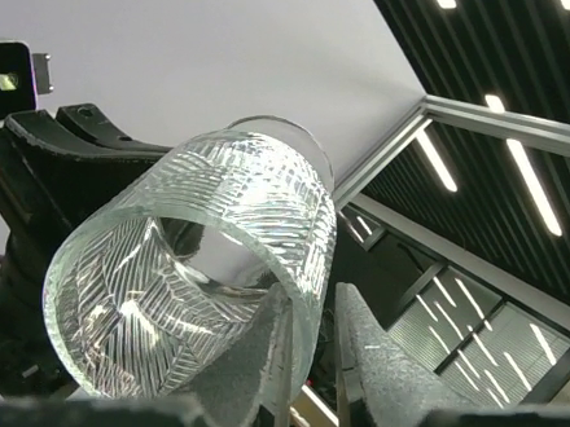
From the viewpoint of this photo, point (481, 306) is 4.4 meters away.
The camera is separated from point (359, 339) by 0.1 meters.
Between point (512, 91) and point (474, 124), the greater distance from the camera belongs to point (512, 91).
